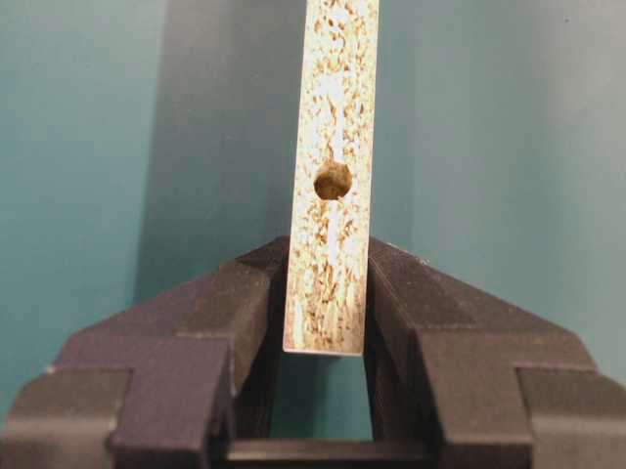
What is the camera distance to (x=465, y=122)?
0.18 m

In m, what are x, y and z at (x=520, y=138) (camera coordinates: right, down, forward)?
(0.062, -0.026, 0.176)

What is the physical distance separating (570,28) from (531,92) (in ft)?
0.08

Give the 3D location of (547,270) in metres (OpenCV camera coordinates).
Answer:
(0.067, 0.011, 0.169)

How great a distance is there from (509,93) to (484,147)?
0.060 feet

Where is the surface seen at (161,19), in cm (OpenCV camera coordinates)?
(-4.0, -6.1, 17.9)

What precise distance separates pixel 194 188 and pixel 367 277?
2.28 inches

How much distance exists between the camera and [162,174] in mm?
170

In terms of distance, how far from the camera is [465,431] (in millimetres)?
68

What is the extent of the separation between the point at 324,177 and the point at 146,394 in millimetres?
82

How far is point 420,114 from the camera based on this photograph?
0.577 feet

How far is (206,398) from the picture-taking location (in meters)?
0.07

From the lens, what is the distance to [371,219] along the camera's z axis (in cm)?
17.0

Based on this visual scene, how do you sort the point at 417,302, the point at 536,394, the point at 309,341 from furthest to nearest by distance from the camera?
1. the point at 309,341
2. the point at 417,302
3. the point at 536,394

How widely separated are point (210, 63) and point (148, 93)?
0.02 meters

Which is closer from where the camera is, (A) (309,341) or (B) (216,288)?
(B) (216,288)

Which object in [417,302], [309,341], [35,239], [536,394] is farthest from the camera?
[35,239]

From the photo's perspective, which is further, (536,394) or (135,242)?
(135,242)

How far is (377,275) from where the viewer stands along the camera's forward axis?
125 mm

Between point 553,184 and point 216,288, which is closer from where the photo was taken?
point 216,288

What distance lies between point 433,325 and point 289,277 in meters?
0.05

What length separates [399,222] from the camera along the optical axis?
0.17m

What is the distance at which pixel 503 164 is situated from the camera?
174 mm
